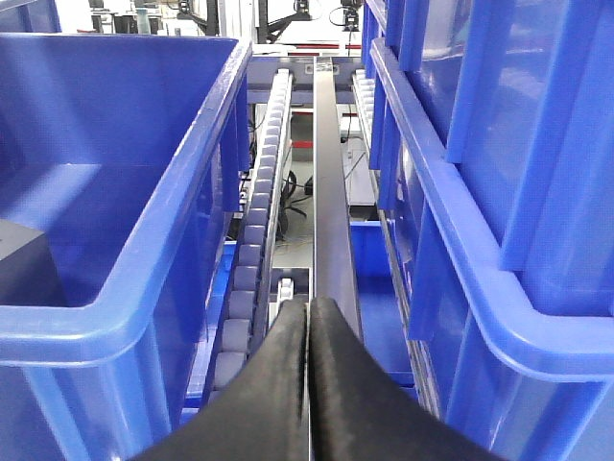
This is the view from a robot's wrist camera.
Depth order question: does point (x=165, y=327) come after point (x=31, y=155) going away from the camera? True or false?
false
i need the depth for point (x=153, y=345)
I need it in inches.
9.1
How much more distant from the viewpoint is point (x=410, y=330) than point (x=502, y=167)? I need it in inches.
5.8
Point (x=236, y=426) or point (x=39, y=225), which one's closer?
point (x=236, y=426)
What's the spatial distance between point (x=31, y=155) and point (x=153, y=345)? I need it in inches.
20.6
